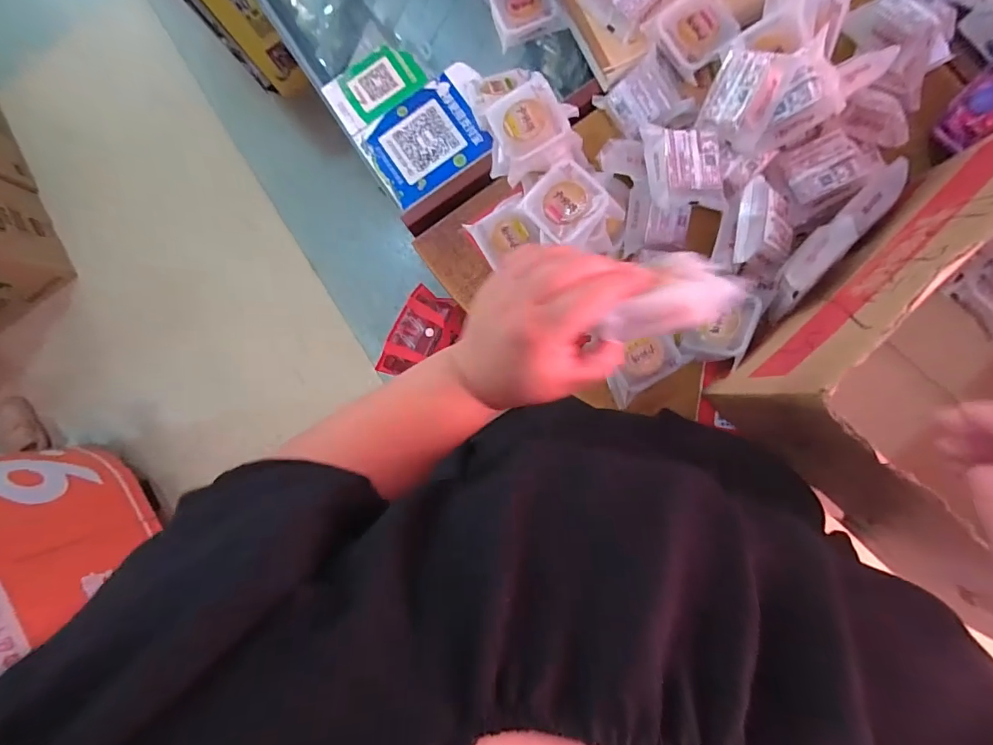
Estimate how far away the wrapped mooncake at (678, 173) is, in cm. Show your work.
Opposite edges: (682, 129), (682, 207)
Real size ≈ 7.6 cm
Size in pixels = 207 − 129 = 78 px
Focal length ≈ 450 px
Distance from the camera = focal length × real size / size in pixels = 450 × 7.6 / 78 = 43.8 cm
